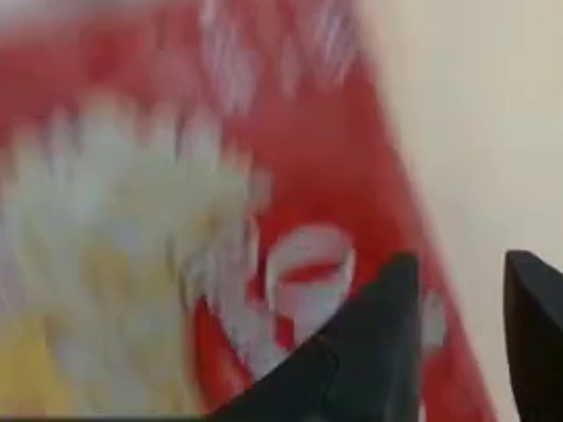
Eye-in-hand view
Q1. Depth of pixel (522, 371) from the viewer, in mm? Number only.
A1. 92

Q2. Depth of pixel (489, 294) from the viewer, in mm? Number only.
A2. 157

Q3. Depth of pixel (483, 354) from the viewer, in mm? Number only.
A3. 155

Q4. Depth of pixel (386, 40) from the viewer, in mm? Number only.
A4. 153

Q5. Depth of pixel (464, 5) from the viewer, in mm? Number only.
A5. 157

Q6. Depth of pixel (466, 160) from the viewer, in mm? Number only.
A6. 155

